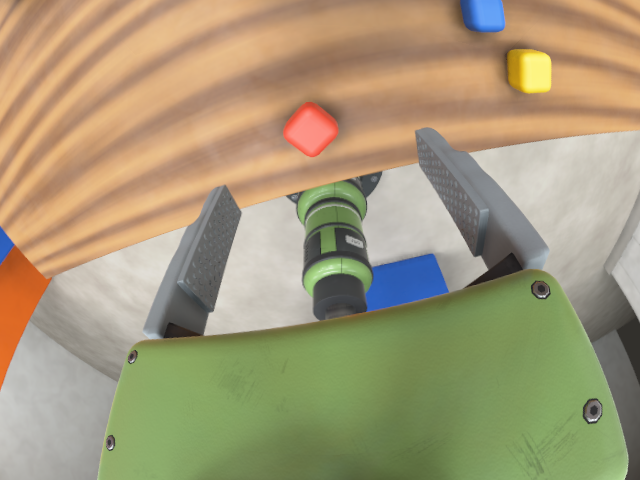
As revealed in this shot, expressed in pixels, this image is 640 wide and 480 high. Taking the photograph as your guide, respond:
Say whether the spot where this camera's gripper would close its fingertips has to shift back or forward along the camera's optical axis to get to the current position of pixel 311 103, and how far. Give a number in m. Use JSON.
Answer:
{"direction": "forward", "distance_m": 0.041}

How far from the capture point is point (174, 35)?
0.147 meters

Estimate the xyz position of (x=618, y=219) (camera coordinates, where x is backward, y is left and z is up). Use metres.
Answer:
(-1.210, -2.335, 0.160)

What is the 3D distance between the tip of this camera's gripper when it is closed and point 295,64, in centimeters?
10.1

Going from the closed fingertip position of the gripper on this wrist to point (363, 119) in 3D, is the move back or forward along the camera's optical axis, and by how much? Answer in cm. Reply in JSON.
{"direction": "forward", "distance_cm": 6.3}

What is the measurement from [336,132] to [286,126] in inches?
1.45

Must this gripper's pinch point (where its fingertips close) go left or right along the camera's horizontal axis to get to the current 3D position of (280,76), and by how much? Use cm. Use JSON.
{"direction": "left", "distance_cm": 3.0}

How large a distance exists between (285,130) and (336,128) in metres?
0.037

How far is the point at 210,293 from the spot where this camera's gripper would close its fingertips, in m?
0.082

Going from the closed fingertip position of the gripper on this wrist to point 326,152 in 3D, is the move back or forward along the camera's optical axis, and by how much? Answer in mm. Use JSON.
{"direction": "forward", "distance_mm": 83}

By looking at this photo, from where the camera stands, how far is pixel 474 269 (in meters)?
1.491

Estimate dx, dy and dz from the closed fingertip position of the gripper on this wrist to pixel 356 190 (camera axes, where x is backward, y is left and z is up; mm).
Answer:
(-597, -100, 100)

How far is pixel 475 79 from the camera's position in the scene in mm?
174

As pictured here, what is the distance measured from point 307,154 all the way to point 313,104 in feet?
0.126

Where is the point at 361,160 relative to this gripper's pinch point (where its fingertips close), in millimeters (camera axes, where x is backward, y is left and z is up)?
(-88, -36, 34)

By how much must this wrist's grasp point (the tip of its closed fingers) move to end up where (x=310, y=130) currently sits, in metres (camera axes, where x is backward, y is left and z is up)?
(-0.042, 0.007, 0.042)

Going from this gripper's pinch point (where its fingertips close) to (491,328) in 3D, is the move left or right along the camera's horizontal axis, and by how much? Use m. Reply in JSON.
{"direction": "right", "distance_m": 0.028}

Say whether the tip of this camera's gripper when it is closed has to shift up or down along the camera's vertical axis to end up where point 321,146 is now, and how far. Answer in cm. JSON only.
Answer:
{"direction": "up", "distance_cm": 3.3}

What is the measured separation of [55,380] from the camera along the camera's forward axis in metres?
2.440

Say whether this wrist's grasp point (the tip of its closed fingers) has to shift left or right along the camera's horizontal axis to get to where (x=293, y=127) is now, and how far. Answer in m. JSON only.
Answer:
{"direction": "left", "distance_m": 0.019}
